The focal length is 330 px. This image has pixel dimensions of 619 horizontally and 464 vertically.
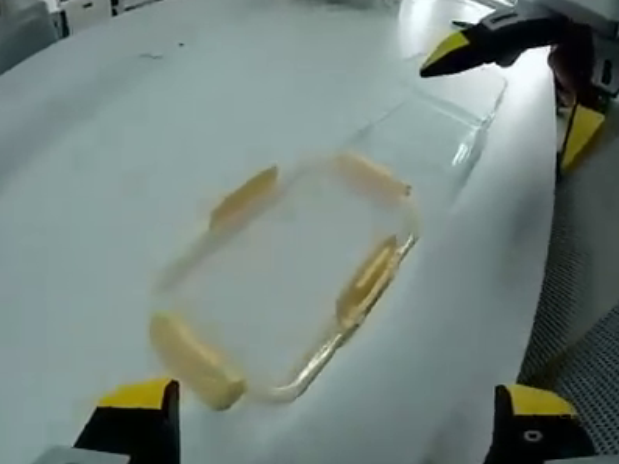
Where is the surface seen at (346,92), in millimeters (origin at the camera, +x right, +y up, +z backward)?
(42, 166, -367)

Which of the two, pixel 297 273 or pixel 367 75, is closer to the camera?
pixel 297 273

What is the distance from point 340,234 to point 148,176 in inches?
6.74

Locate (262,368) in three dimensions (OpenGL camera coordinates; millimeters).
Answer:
(-26, -73, -166)

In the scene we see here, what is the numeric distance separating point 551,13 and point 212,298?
1.070 feet

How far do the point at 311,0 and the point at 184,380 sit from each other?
93.5cm

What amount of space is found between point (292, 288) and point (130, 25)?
0.840m

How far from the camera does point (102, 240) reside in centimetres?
21.4

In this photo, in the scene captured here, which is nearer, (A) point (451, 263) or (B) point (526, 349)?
(B) point (526, 349)

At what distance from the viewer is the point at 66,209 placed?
9.15 inches

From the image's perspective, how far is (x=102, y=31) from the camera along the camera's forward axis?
0.628 m

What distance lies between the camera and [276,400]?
155 millimetres

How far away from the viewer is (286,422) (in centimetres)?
14.8

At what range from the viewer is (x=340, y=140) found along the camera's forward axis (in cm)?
30.0

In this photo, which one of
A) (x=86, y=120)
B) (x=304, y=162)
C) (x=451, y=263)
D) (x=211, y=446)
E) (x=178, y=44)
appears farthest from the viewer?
(x=178, y=44)

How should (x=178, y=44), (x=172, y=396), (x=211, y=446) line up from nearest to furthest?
(x=172, y=396) → (x=211, y=446) → (x=178, y=44)

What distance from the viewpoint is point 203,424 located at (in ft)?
0.472

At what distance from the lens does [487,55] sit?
0.202m

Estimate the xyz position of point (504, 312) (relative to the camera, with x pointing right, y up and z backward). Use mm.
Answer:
(130, -55, -191)

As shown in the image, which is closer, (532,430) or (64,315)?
(532,430)

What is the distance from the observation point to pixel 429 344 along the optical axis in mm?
177

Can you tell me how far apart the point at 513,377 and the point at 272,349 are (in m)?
0.148

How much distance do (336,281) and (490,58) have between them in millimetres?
208
